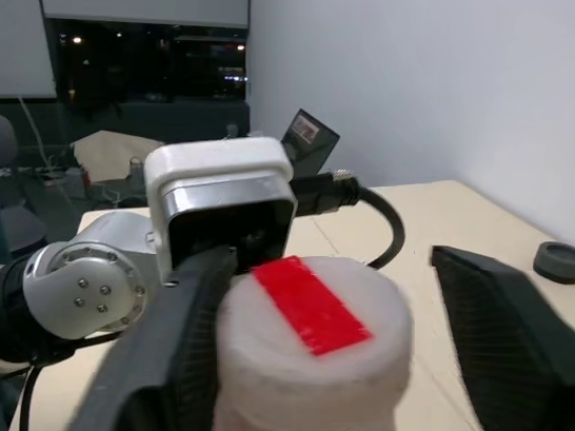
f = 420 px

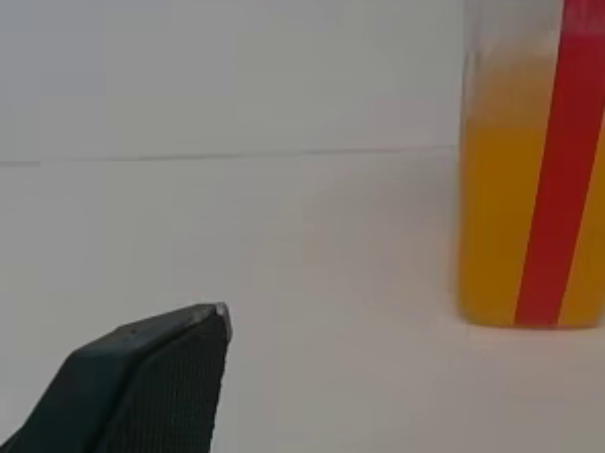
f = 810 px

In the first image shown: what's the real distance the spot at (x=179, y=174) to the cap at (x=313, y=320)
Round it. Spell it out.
Six centimetres.

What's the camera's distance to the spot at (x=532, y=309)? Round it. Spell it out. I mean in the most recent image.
Twenty centimetres.

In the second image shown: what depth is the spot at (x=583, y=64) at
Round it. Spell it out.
Sixteen centimetres.

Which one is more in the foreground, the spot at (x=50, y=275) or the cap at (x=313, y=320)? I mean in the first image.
The cap at (x=313, y=320).

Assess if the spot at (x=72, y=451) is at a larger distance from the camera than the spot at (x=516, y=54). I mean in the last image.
Nope.

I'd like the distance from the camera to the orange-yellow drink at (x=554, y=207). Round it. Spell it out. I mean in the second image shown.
Eighteen centimetres.

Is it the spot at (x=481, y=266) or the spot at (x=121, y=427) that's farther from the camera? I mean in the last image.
The spot at (x=481, y=266).

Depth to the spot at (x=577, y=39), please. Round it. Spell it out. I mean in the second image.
Sixteen centimetres.

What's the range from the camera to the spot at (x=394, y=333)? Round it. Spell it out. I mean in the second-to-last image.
Eight centimetres.

